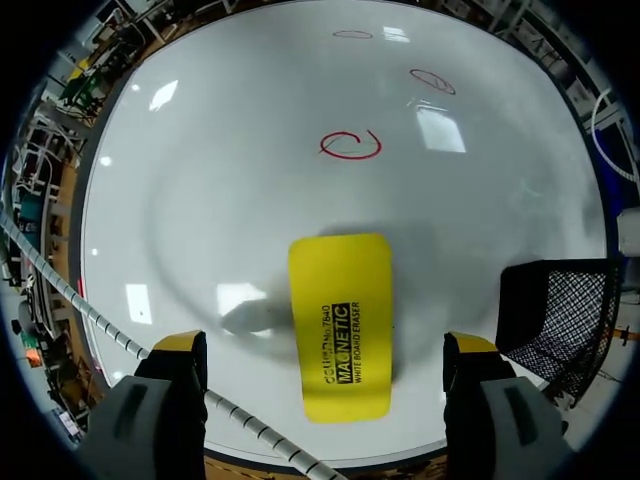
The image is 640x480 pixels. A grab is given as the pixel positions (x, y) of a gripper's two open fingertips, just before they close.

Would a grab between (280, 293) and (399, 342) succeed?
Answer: Yes

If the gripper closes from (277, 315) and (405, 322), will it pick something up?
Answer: Yes

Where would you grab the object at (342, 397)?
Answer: [[283, 332], [402, 326]]

